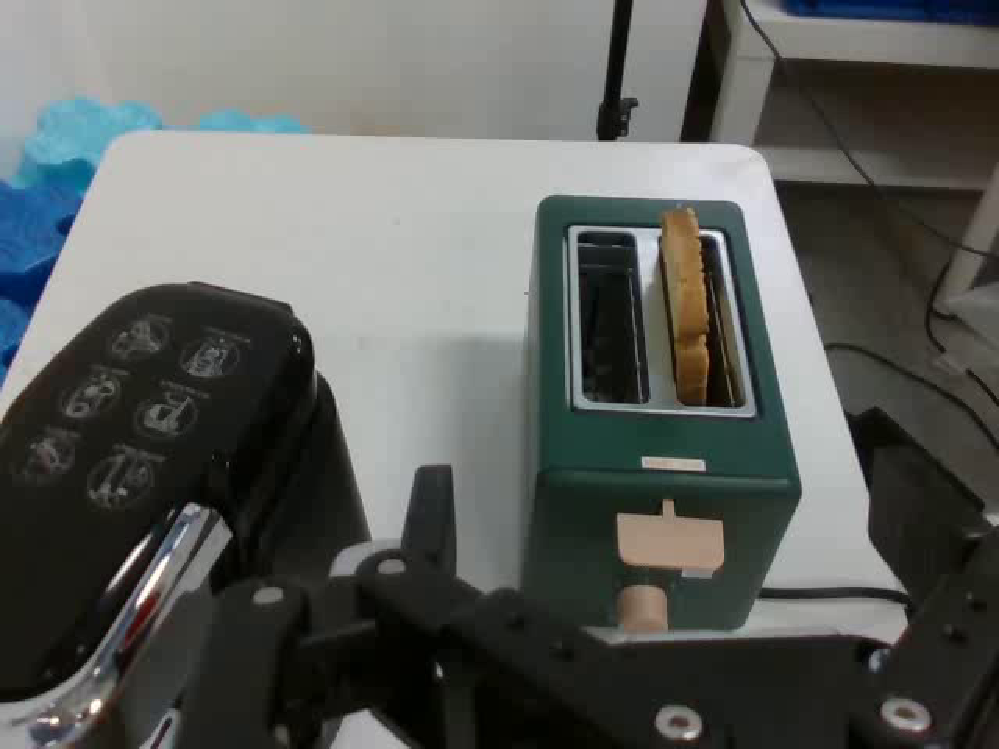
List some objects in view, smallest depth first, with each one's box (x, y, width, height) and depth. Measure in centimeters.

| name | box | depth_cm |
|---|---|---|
| black air fryer | [0, 284, 367, 465] | 35.1 |
| green toaster | [521, 197, 280, 433] | 45.4 |
| bread slice | [660, 209, 49, 197] | 47.8 |
| blue plastic object | [0, 300, 31, 78] | 80.2 |
| blue plastic object | [0, 181, 81, 125] | 84.0 |
| blue plastic object | [16, 98, 146, 95] | 94.2 |
| blue plastic object | [197, 111, 111, 23] | 100.6 |
| black metal stand | [596, 0, 42, 140] | 105.8 |
| white shelf | [723, 0, 276, 69] | 126.6 |
| white shelf | [754, 66, 245, 124] | 156.3 |

